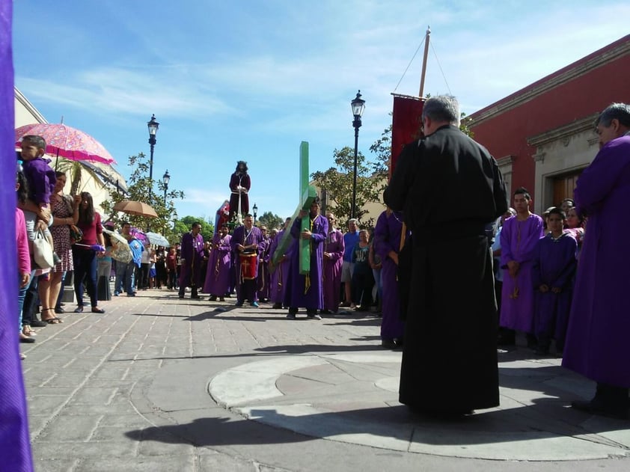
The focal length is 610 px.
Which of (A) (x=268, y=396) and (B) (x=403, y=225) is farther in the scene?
(B) (x=403, y=225)

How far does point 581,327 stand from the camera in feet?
12.9

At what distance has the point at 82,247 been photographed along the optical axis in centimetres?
895

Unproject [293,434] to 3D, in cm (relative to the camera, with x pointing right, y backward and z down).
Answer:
(-11, -302, 99)

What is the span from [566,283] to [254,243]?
7.49 metres

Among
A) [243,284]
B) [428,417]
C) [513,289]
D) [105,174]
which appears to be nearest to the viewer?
[428,417]

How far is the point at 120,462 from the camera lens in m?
2.55

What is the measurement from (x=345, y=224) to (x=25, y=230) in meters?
19.4

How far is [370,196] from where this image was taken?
2258 centimetres

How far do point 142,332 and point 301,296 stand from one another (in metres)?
3.76

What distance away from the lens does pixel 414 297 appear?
141 inches

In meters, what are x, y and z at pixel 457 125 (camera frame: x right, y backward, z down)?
(0.91, -3.87, -0.71)

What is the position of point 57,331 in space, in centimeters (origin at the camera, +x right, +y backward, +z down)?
(-294, -690, 109)

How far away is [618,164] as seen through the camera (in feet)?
12.3

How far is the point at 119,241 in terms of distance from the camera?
42.3 ft

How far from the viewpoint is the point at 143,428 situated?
121 inches

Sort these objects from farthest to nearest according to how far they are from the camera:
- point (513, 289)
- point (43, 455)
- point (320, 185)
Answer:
point (320, 185) → point (513, 289) → point (43, 455)

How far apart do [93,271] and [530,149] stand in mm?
16858

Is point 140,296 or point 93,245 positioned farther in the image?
point 140,296

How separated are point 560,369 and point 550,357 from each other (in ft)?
3.16

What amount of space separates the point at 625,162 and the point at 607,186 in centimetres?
18

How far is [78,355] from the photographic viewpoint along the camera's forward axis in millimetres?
5305
